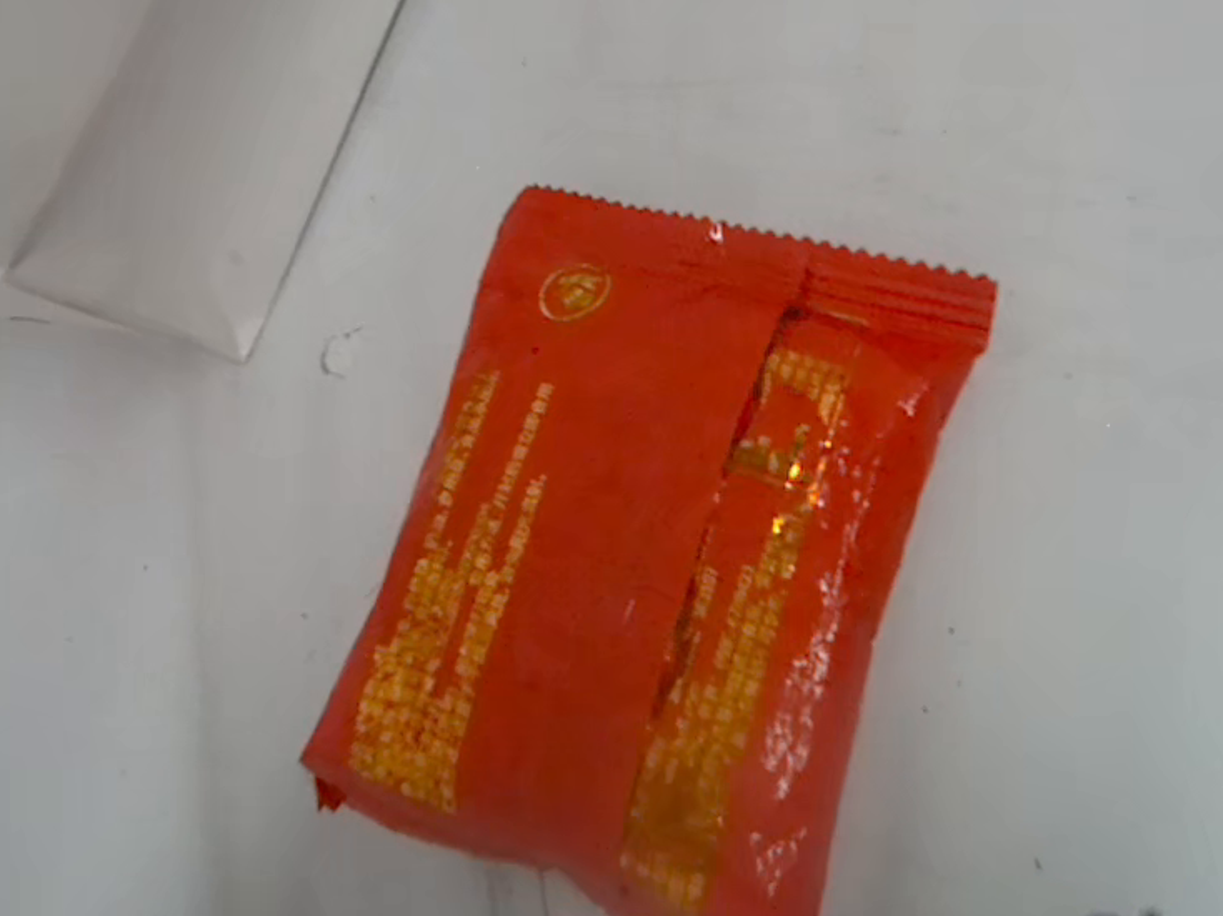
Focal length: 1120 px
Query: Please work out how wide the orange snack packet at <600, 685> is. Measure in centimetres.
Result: I'd say 7.2 centimetres.
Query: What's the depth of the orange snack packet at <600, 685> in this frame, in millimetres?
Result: Roughly 155 millimetres from the viewpoint.
